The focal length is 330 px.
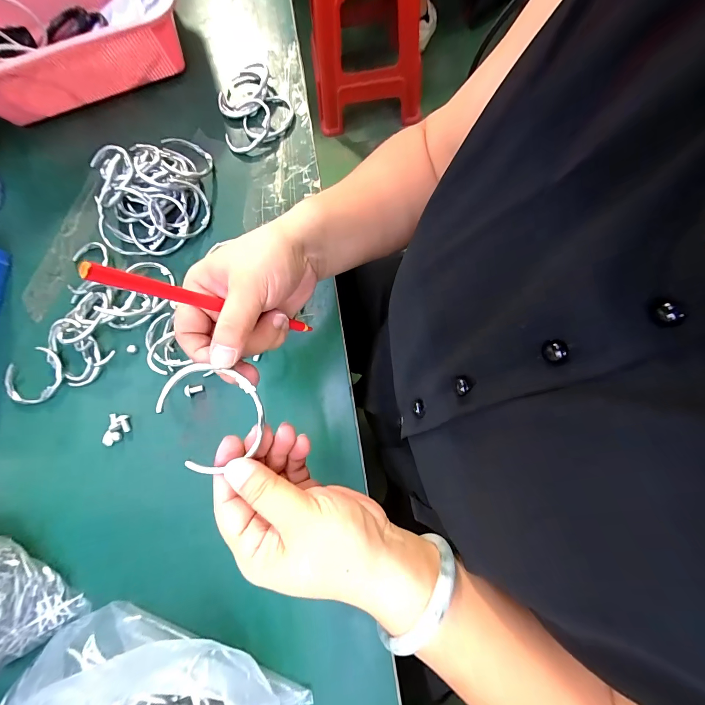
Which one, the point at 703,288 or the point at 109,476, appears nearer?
the point at 703,288

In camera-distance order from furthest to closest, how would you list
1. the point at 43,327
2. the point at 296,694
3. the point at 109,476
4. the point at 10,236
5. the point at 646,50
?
the point at 10,236 > the point at 43,327 > the point at 109,476 > the point at 296,694 > the point at 646,50

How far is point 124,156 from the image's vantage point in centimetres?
35.3

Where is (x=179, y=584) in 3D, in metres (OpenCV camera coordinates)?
(-0.161, 0.215, 0.305)

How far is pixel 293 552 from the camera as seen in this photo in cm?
17.3

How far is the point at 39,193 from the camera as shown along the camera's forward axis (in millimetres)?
413

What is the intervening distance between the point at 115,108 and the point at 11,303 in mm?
285

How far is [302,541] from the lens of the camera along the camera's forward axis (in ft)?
0.57

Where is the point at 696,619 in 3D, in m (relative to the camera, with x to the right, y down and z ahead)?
(0.124, 0.096, 0.118)

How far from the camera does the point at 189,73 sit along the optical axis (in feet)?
1.46

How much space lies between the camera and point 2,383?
367mm

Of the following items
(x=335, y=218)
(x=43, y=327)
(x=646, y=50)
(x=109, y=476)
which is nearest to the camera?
(x=646, y=50)

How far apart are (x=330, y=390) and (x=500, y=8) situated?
6.205ft

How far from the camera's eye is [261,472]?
189 millimetres

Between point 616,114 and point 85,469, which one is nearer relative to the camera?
point 616,114

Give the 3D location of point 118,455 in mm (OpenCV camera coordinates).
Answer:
(-243, 106, 341)

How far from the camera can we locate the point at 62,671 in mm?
287

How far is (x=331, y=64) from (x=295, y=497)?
1.60 m

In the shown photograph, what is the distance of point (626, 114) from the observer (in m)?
0.14

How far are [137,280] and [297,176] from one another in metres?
0.29

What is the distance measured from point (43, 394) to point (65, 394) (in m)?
0.02

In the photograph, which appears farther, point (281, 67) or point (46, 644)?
point (281, 67)
